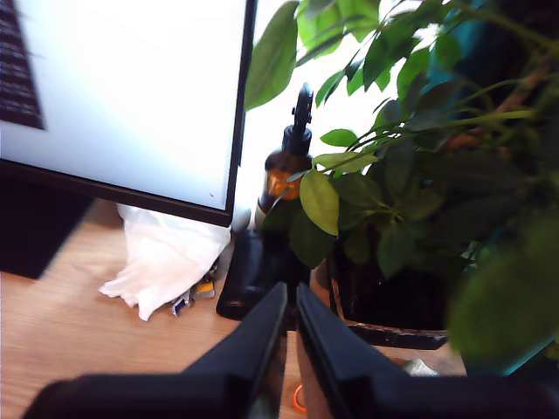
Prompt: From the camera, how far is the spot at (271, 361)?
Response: about 92 millimetres

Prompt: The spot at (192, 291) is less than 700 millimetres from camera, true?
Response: yes

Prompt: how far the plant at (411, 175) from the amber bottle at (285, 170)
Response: about 171 millimetres

